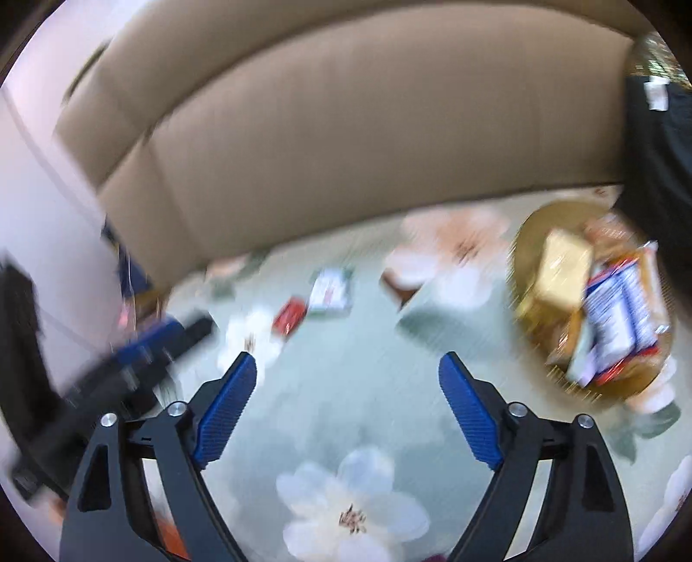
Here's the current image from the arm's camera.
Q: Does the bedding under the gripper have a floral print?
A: Yes, it has large pale flowers printed on it.
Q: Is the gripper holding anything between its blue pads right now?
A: No, it's empty.
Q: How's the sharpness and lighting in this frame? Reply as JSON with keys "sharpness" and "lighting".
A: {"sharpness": "soft, somewhat blurry", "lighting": "bright"}
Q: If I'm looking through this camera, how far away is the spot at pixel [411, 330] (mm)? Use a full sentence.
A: Seen from the camera, the spot at pixel [411, 330] lies at a depth of 338 mm.
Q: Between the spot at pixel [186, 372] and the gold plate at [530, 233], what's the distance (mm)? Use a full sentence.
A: distance from the spot at pixel [186, 372] to the gold plate at [530, 233] is roughly 604 mm
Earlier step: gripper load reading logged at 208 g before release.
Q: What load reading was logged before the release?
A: 208 g
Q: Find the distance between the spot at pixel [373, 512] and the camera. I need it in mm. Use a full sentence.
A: The estimated depth of the spot at pixel [373, 512] from the camera is 226 mm.
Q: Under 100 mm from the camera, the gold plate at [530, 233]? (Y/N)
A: N
